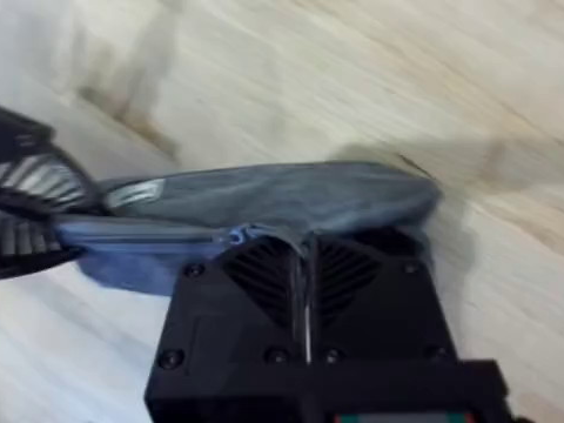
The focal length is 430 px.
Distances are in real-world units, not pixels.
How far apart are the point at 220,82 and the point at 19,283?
234 mm

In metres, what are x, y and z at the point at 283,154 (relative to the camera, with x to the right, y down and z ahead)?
(0.001, -0.042, 0.315)

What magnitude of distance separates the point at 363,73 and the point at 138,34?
0.568 ft

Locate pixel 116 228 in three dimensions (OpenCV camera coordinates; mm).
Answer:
(-87, 9, 232)

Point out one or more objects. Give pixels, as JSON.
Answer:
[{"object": "bag", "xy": [284, 194]}]

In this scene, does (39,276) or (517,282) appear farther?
(39,276)

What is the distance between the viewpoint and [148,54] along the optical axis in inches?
12.94

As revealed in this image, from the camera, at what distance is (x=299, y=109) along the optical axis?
31.1 centimetres

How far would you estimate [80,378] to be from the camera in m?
0.36

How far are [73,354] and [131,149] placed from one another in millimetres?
174

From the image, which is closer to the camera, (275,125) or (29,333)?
(275,125)

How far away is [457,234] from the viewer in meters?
0.30

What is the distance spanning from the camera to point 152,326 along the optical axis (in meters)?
0.34

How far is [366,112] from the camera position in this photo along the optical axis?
0.30m

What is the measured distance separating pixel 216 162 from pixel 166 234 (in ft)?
0.34

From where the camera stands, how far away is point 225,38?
1.041ft

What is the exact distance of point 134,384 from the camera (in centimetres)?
35.0

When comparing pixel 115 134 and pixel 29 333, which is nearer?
pixel 115 134
